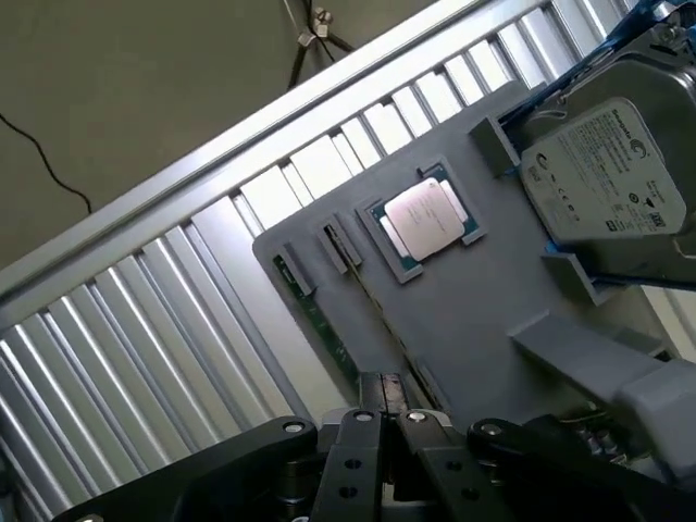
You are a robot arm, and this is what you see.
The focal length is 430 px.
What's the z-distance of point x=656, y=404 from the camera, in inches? It's 6 inches away.
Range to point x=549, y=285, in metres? Roughly 0.28 metres from the viewpoint.
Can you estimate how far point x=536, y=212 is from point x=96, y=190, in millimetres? ~1161 millimetres
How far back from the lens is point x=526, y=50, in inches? 11 inches from the camera.
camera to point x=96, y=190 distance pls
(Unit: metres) Around 1.12 metres.
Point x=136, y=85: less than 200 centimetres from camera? yes
